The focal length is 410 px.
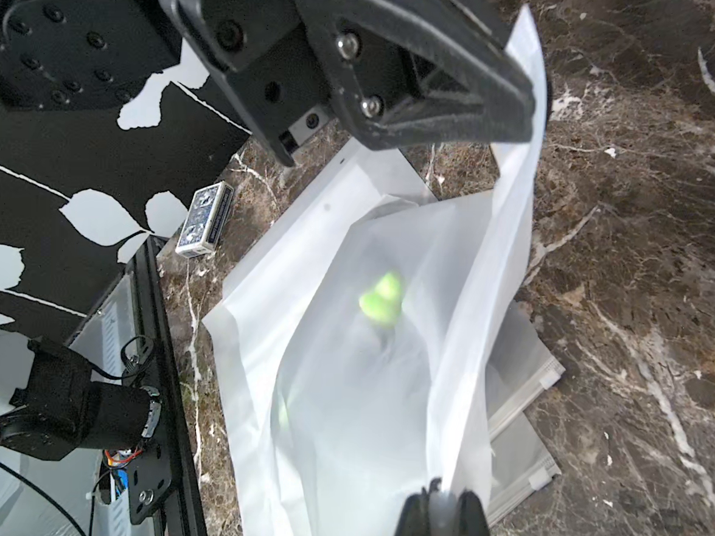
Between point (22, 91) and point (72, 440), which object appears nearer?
point (22, 91)

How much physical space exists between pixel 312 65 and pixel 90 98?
0.361 feet

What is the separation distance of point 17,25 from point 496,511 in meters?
0.298

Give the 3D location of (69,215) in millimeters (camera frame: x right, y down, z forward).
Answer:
(-389, -67, 660)

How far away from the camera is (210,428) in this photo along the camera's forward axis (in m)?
0.436

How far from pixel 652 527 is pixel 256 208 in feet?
1.588

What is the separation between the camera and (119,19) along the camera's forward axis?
0.562ft

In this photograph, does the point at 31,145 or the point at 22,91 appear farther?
the point at 31,145

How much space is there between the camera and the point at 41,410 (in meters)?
0.386

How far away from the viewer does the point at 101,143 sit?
626mm

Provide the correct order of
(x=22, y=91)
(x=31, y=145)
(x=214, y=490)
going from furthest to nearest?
(x=31, y=145), (x=214, y=490), (x=22, y=91)

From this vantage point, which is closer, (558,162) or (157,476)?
(558,162)

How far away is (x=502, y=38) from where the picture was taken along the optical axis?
9.4cm

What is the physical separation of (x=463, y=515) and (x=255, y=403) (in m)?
0.353

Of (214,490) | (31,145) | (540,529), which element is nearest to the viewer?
(540,529)

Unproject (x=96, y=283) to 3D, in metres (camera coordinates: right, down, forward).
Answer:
(-0.394, 0.024, 0.727)

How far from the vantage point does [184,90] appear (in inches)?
24.50

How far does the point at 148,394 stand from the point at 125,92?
38.8cm

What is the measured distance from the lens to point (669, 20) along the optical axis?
26.5 centimetres

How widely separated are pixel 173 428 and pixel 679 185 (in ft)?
1.660

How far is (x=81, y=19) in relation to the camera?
0.171 metres

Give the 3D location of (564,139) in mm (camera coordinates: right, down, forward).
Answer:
(157, -90, 288)

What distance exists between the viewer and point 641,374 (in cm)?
20.2
